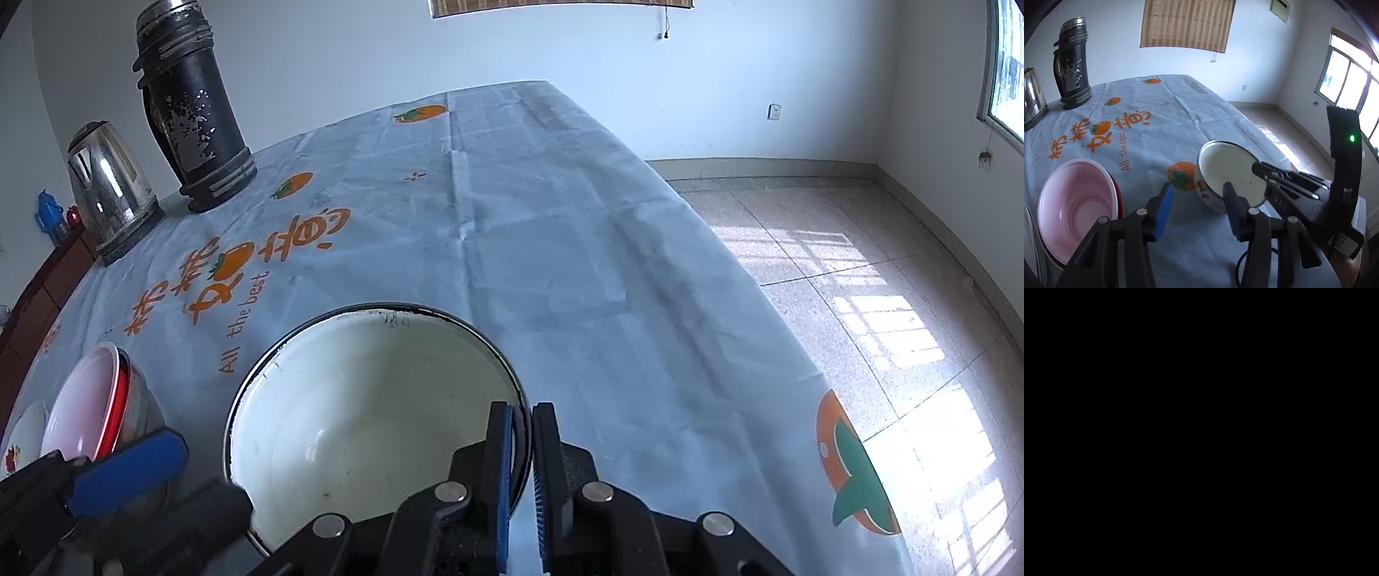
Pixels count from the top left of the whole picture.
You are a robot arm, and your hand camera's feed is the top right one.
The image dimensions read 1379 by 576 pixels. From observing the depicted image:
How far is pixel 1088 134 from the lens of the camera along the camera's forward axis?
0.23 meters

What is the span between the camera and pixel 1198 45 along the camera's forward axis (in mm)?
1397

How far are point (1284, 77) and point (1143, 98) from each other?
3.25m

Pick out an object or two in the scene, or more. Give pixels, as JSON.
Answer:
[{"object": "black thermos", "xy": [1071, 64]}, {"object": "pink bowl", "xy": [1077, 206]}]

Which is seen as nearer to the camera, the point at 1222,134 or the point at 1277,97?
the point at 1222,134

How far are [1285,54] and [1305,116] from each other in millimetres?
1414

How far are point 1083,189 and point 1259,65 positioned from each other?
273.0 cm

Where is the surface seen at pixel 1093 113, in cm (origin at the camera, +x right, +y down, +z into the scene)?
(-29.4, -10.8, 29.1)

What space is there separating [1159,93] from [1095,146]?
0.29 m

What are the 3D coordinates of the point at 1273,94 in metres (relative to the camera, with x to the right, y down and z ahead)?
(1.727, -1.301, 2.526)

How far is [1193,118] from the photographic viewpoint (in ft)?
1.07

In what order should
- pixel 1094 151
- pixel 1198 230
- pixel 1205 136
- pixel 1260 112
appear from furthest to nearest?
pixel 1260 112 > pixel 1205 136 > pixel 1094 151 > pixel 1198 230

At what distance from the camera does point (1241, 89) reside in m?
2.16

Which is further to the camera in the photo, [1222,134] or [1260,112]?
[1260,112]

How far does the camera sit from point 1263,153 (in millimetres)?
275

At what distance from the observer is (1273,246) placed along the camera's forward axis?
0.14 meters

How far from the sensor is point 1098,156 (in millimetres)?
199

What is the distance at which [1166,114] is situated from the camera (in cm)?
32.1
